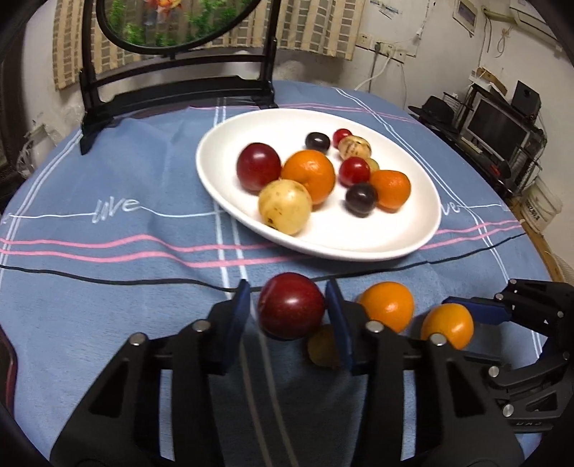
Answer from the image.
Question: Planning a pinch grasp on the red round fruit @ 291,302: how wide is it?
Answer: roughly 1.4 inches

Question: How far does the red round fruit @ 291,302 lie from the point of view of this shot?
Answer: roughly 4.1 inches

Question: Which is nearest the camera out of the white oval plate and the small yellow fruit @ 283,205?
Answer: the small yellow fruit

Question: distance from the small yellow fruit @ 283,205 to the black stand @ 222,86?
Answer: roughly 12.6 inches

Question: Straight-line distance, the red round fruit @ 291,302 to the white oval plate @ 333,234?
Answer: roughly 3.4 inches

